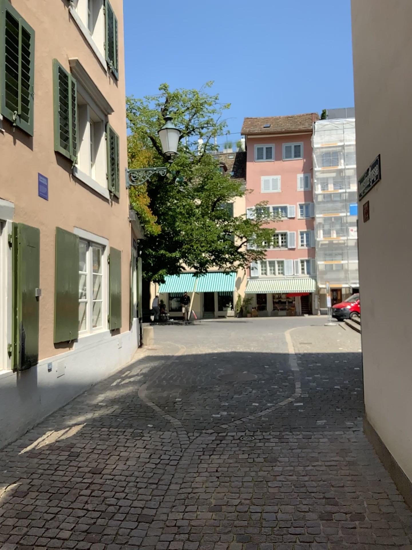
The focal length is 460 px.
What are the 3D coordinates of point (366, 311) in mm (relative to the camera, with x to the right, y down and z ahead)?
(1403, 334, 4035)

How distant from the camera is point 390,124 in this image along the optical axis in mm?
3379

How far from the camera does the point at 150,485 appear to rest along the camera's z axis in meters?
3.65

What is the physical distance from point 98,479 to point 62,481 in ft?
0.94

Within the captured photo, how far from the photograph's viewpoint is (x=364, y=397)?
4133mm

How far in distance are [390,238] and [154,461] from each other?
9.13ft

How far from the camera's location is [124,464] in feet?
13.3

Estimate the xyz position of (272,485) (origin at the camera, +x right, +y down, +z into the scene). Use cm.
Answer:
(51, 163, 354)

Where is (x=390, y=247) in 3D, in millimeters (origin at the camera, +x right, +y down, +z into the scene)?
(1476, -211, 3699)

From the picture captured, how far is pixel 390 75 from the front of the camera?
10.8ft

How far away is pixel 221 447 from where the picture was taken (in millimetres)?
4402

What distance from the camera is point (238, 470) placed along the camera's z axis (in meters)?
3.86

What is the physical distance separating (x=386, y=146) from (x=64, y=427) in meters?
4.15

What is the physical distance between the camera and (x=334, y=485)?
3475mm

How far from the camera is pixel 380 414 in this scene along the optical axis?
3.80 m
